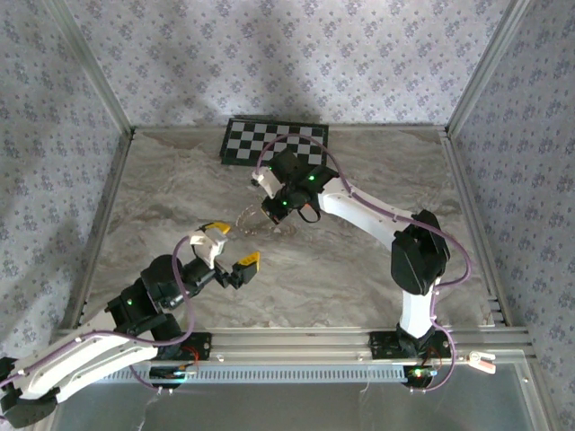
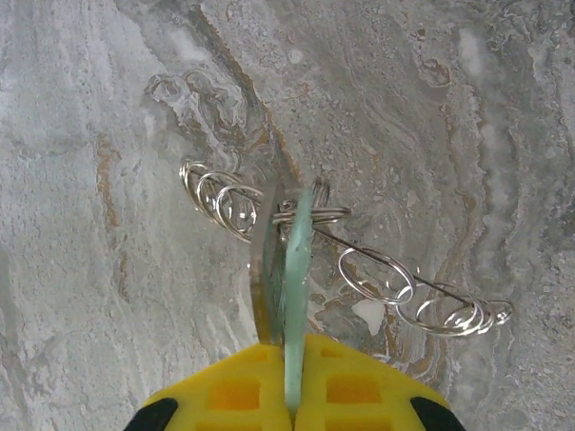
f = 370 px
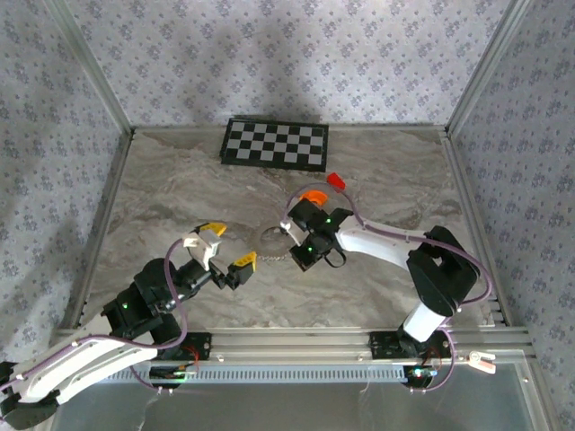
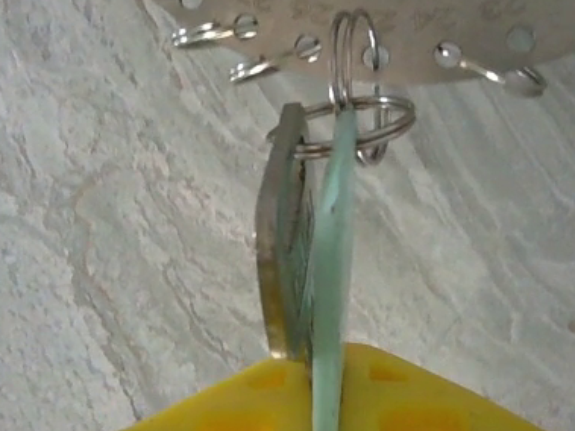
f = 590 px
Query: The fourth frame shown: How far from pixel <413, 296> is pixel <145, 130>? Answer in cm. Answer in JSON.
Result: {"estimate_cm": 7.4}
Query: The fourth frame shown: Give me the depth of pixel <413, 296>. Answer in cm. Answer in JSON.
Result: {"estimate_cm": 13.5}
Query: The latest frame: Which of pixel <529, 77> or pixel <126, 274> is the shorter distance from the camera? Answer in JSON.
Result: {"estimate": "pixel <529, 77>"}
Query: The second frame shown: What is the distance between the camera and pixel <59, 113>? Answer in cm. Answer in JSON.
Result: {"estimate_cm": 28.3}
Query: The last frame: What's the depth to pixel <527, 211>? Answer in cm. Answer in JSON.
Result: {"estimate_cm": 12.3}
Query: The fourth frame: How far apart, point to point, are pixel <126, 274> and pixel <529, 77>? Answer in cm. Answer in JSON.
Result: {"estimate_cm": 10.6}
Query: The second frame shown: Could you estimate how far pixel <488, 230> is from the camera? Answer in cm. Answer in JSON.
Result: {"estimate_cm": 22.3}
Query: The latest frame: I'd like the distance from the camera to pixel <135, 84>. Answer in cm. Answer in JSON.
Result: {"estimate_cm": 13.9}
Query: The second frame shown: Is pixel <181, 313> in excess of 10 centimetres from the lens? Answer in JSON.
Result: {"estimate": true}
